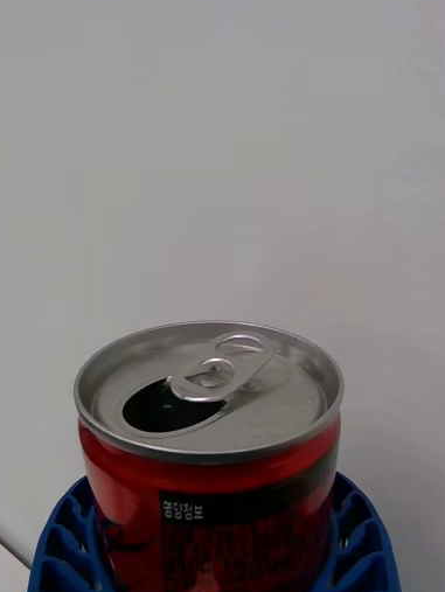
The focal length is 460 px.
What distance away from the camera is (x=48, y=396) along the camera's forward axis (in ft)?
1.16

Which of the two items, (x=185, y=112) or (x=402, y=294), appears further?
(x=185, y=112)

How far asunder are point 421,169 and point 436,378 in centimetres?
7.4

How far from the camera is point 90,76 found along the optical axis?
22.9 centimetres

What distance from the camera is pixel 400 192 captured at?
0.515ft

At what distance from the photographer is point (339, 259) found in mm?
177

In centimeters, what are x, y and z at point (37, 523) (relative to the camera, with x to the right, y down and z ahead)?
(-19.0, 23.5, 45.2)

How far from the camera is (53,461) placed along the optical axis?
0.39 meters

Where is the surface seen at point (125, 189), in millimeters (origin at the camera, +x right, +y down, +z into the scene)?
(-49, -54, 235)

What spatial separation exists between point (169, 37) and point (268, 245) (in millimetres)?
96

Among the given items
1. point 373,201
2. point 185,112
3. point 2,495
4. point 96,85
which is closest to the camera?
point 373,201

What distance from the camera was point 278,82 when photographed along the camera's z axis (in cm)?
17.2

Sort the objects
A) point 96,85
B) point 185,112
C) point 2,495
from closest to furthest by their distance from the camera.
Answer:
point 185,112, point 96,85, point 2,495

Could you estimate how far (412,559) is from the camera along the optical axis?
0.634ft

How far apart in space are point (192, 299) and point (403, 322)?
102mm

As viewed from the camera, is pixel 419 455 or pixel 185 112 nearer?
pixel 419 455

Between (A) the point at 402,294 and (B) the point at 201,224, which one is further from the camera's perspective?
(B) the point at 201,224

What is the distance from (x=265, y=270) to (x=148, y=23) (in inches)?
4.57

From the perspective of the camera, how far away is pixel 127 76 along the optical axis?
21.4 centimetres

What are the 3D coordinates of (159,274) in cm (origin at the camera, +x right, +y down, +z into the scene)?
(-3.3, -1.1, 23.8)

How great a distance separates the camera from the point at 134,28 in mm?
204

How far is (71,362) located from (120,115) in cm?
17.3

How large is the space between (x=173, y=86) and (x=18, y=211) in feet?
0.52
